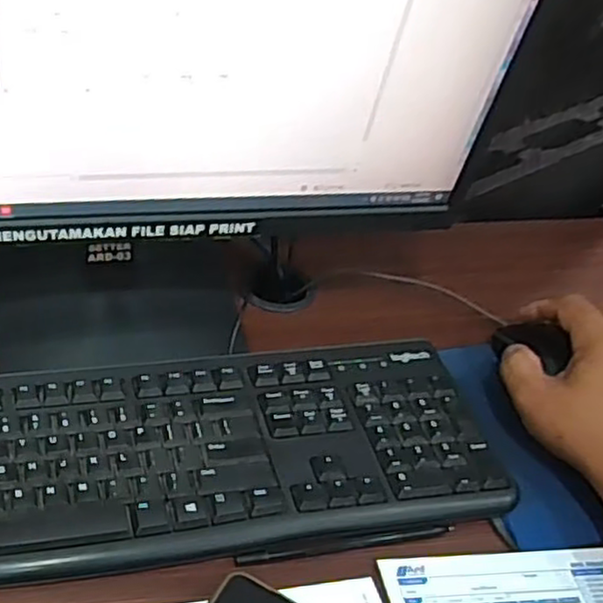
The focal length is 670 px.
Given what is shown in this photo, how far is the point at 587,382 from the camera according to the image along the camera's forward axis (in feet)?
1.58

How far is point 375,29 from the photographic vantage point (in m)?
0.46

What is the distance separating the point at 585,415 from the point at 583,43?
1.104 ft

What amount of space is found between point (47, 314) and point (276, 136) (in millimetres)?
204

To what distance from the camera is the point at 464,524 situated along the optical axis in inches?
17.40

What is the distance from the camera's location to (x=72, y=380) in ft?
1.43

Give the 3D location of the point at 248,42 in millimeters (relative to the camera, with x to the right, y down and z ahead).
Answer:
(-38, -141, 439)

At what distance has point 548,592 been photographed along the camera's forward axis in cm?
41.8

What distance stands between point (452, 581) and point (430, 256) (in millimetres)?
308

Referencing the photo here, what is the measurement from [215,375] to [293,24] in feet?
0.69

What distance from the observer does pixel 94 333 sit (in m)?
0.49

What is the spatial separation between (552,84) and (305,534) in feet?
1.54

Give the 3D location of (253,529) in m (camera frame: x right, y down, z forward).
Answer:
(-0.028, 0.136, 0.387)

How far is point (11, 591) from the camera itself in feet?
1.08

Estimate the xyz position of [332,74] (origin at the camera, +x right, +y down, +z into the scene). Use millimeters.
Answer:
(9, -128, 471)

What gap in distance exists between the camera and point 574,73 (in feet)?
2.30

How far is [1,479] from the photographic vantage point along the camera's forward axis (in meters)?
0.36
